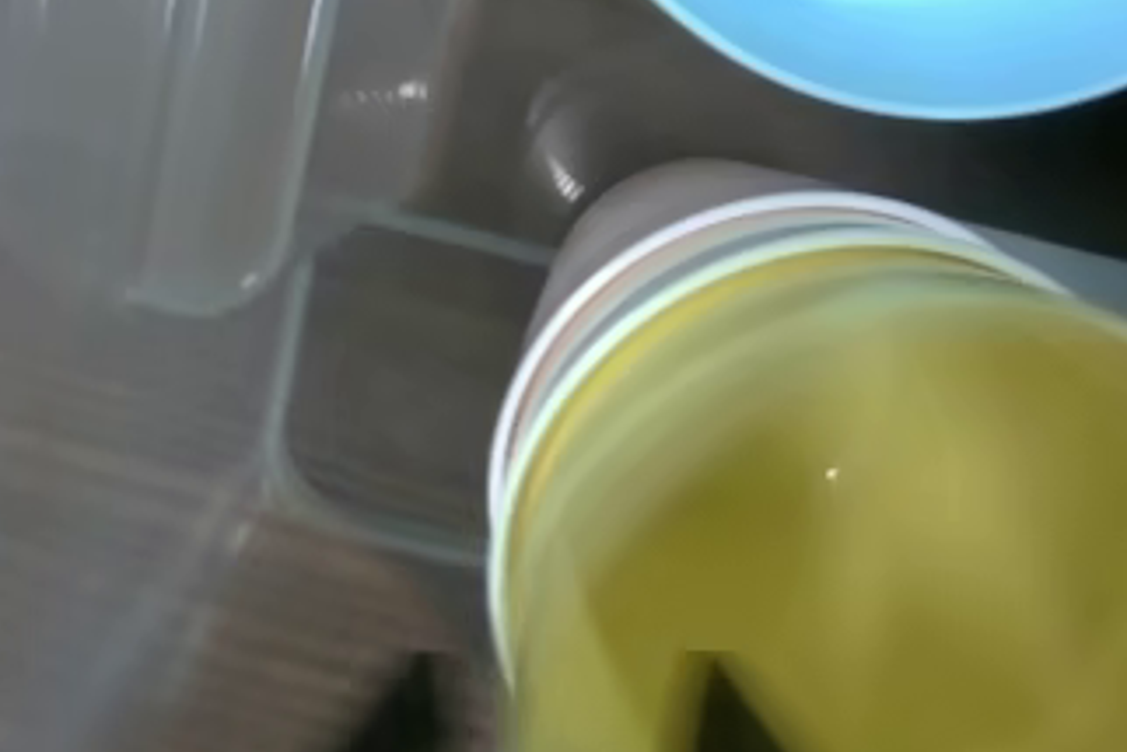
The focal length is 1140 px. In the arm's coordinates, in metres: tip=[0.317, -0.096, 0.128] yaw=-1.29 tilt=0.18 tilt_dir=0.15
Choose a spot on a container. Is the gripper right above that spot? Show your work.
Container: at (274, 68)
Going straight down, the gripper lands at: (557, 278)
Offset right in the picture ≈ -0.055 m
Offset up in the picture ≈ 0.042 m
Picture right, in the arm's axes = (cos(yaw), sin(yaw)) = (cos(-1.29), sin(-1.29)) = (0.277, -0.961)
Picture up, in the arm's axes = (-sin(yaw), cos(yaw)) = (0.961, 0.277)
Move = offset right × picture right + offset up × picture up = -0.055 × (0.277, -0.961) + 0.042 × (0.961, 0.277) = (0.025, 0.064) m
New position = tip + move = (0.317, -0.096) + (0.025, 0.064) = (0.342, -0.032) m
Length of the move = √(0.025² + 0.064²) = 0.069 m
Lined up (within 0.02 m)? 0.069 ≥ 0.02, so no
